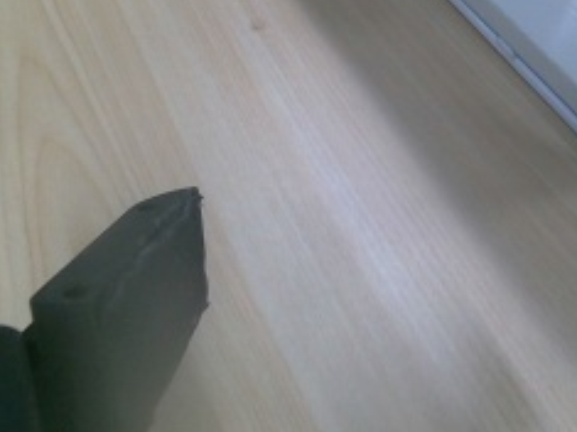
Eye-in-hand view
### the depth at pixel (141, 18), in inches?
Approx. 8.1 inches

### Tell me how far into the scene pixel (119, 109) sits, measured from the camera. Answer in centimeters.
Approx. 18.4 centimeters

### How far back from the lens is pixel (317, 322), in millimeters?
Approx. 142 millimeters

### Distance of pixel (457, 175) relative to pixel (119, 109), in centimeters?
Approx. 11.3 centimeters

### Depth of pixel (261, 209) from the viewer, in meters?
Approx. 0.160 meters

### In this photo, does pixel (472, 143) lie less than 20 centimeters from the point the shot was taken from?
Yes

